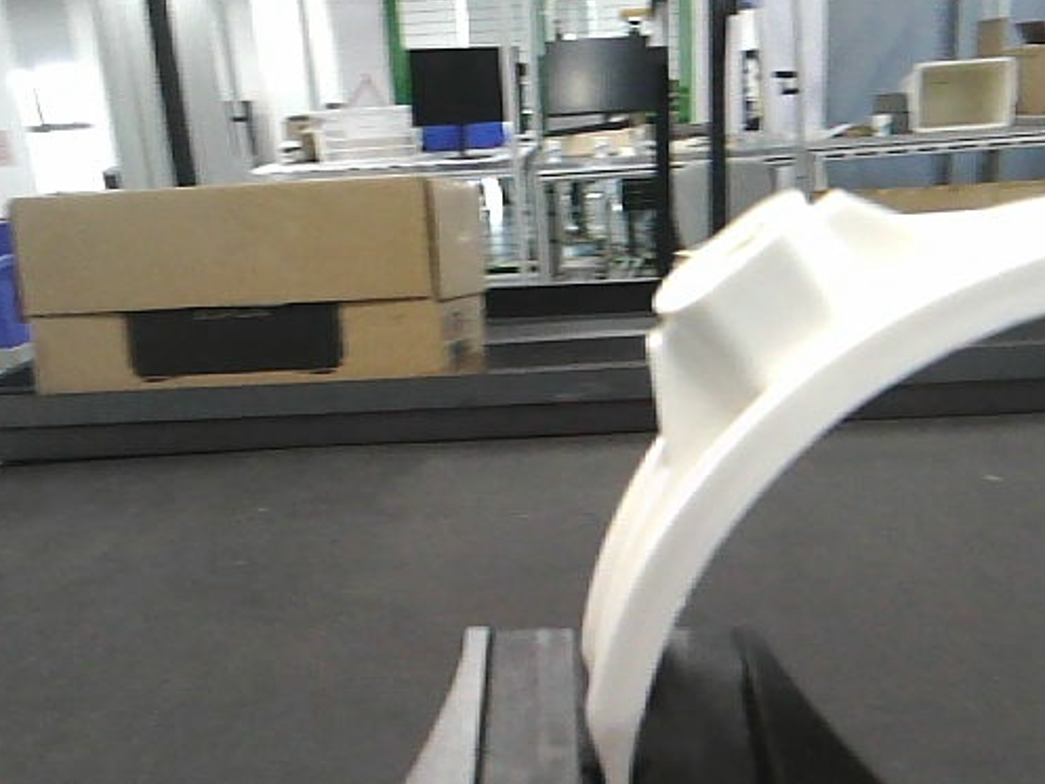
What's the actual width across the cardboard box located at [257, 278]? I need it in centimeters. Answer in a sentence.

The cardboard box located at [257, 278] measures 22.1cm across.

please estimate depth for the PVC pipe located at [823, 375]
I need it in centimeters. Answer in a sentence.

Measured from the camera, the PVC pipe located at [823, 375] is 8.3cm away.

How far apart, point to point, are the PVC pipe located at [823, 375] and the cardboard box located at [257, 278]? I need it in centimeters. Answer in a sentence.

The distance separating the PVC pipe located at [823, 375] and the cardboard box located at [257, 278] is roughly 115.0cm.

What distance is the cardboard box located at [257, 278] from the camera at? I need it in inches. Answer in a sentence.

The cardboard box located at [257, 278] has a depth from the camera of 45.3in.

